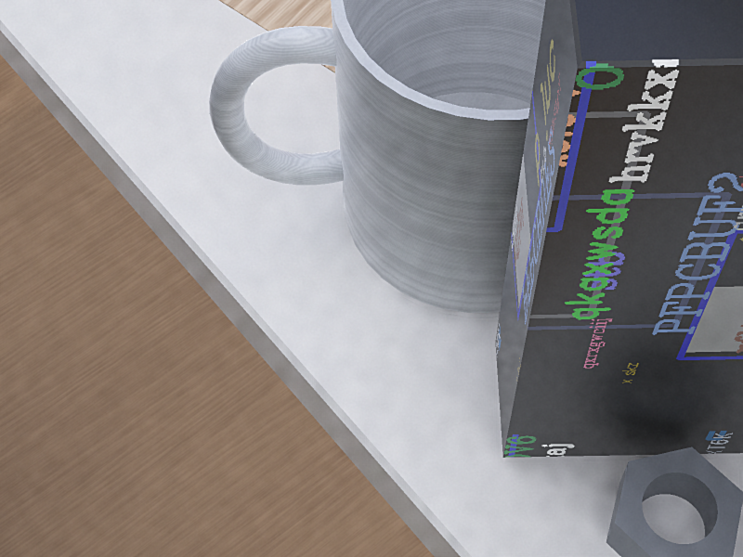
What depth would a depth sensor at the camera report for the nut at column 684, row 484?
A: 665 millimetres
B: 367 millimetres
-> B
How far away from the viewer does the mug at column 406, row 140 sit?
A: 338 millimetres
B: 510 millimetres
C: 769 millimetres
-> A
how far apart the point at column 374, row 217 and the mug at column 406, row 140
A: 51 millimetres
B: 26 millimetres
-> A
